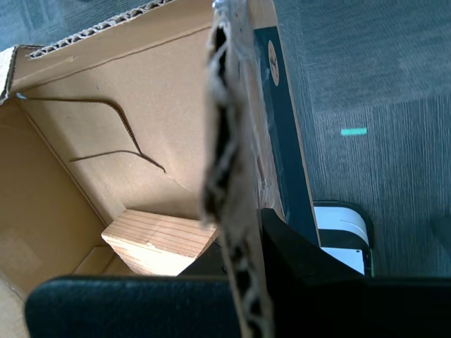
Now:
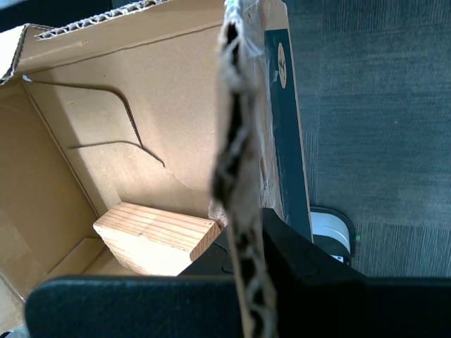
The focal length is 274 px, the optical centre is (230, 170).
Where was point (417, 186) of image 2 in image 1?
[420, 49]
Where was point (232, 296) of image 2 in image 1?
on the gripper
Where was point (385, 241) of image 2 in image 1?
[395, 124]
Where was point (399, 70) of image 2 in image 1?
out of view
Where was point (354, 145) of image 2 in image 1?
[340, 22]
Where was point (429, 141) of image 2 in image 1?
out of view
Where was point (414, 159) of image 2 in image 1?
[410, 17]
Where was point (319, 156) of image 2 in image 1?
[305, 46]
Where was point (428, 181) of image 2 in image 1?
[431, 39]
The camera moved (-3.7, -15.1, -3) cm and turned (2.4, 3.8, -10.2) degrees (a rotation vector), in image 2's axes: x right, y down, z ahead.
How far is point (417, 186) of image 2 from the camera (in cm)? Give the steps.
Match in image 1: (420, 49)
Lens distortion: small
Without the rotation = (420, 49) rotated by (-2.4, -3.8, 10.2) degrees = (408, 99)
Disparity in y = 99 - 186 = -87 px
Pixels from centre = 99 - 170 = -71 px
Depth = (focal length * move down - pixels from centre * move ahead) / disparity = (274 * (-15.1) - (-71) * (-3)) / (-87) = (-4137.4 - 213) / (-87) = -4350.4 / (-87) = 50.0 cm
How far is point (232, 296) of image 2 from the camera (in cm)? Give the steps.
Match in image 1: it moves with the camera, so can't triangulate
Depth by eye: about 3.5 cm
